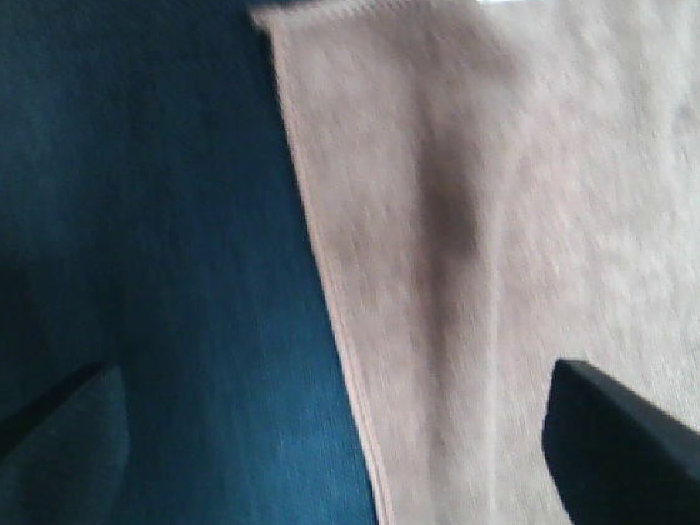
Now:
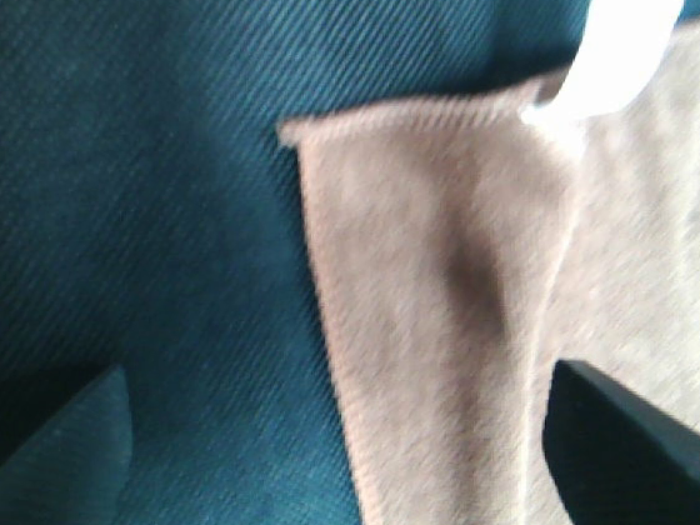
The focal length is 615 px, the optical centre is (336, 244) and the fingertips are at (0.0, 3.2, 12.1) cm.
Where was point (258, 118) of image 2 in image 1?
[234, 2]
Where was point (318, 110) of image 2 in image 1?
out of view
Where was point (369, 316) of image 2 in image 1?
[349, 203]
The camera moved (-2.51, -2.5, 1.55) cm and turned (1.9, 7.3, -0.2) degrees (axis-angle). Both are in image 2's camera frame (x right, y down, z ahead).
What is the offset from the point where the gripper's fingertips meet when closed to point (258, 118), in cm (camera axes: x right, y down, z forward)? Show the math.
Same point in image 1: (234, 2)
Lens distortion: small
Corrected for the turn = (234, 2) rotated by (-1.9, -7.3, 0.2) degrees = (154, 18)
Parallax in x = 154 − 258 = -104 px
Pixels from centre = 154 − 336 = -182 px
Depth = (focal length × move right − pixels from centre × move ahead) ÷ parallax = (615 × (-2.51) − (-182) × 1.55) ÷ (-104) = (-1543.65 − (-282.1)) ÷ (-104) = -1261.55 ÷ (-104) = 12.1 cm
Right of the camera = (x − centre x) × depth ÷ focal length = (258 − 336) × 12.1 ÷ 615 = -1.5 cm
Down from the camera = (y − centre y) × depth ÷ focal length = (118 − 244) × 12.1 ÷ 615 = -2.5 cm
Offset = (right, down, depth) − fingertips = (-1.5, -2.5, 12.1) − (0.0, 3.2, 12.1) = (-1.5, -5.7, 0.0) cm
Between the fingers? no
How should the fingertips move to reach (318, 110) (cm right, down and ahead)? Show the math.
Same point in image 1: out of view, so can't triangulate
Depth ≈ 12.6 cm
Right of the camera = (x − centre x) × depth ÷ focal length = (318 − 336) × 12.6 ÷ 615 = -0.4 cm
Down from the camera = (y − centre y) × depth ÷ focal length = (110 − 244) × 12.6 ÷ 615 = -2.7 cm
Offset = (right, down, depth) − fingertips = (-0.4, -2.7, 12.6) − (0.0, 3.2, 12.1) = (-0.4, -5.9, 0.5) cm
Between the fingers? no
